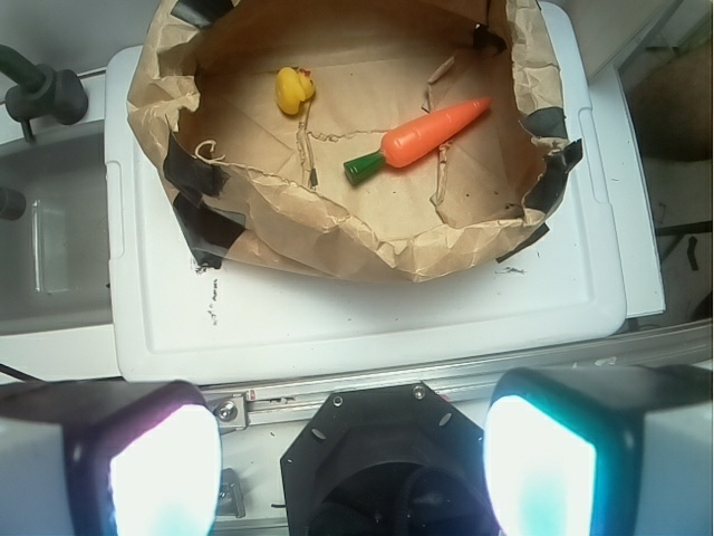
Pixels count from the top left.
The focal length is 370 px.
Quick one: depth of the smooth white counter @ column 335, row 317?
Answer: 11.1 inches
Quick one: depth of the point at column 470, row 106?
Answer: 10.8 inches
Quick one: depth of the yellow duck @ column 295, row 89?
Answer: 10.8 inches
Quick one: depth of the point at column 218, row 58?
Answer: 11.2 inches
Quick one: depth of the carrot @ column 430, row 135?
Answer: 10.8 inches
